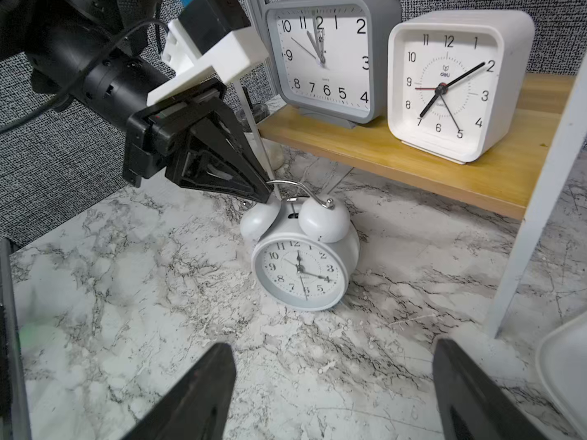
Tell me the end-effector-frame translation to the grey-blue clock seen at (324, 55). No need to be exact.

In the end effector's own frame, reaching the grey-blue clock seen at (324, 55) takes a move of 1 cm left, 9 cm up and 25 cm forward.

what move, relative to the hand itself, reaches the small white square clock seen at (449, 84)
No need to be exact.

Looks like 8 cm right, 7 cm up and 15 cm forward.

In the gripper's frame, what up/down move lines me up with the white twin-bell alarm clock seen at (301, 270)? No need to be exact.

The TCP, moving up or down in the gripper's frame to center on the white twin-bell alarm clock seen at (301, 270), needs to go 10 cm down.

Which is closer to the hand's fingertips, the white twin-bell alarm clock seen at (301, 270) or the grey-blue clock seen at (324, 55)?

The white twin-bell alarm clock is closer.

